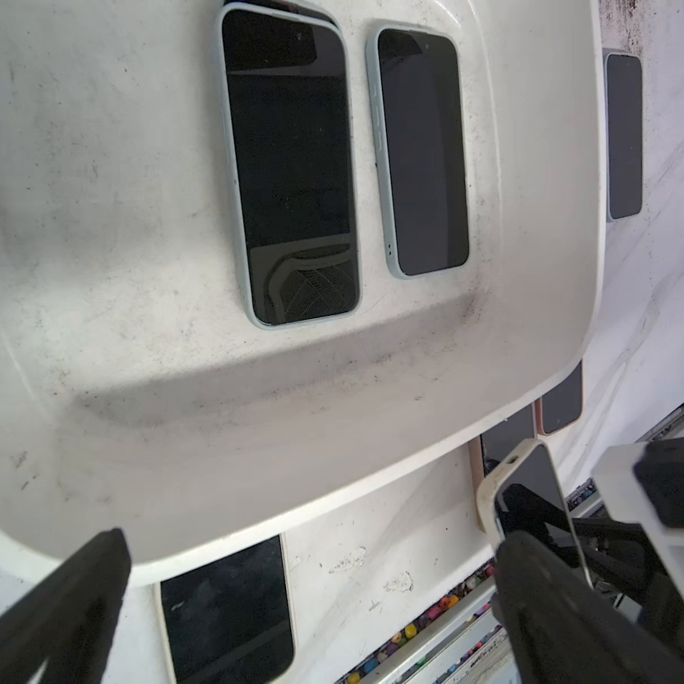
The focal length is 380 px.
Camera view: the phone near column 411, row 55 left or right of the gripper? right
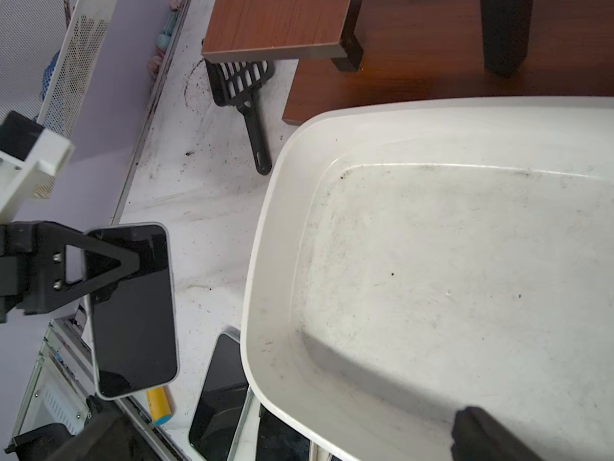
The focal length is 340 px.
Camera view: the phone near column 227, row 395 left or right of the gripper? left
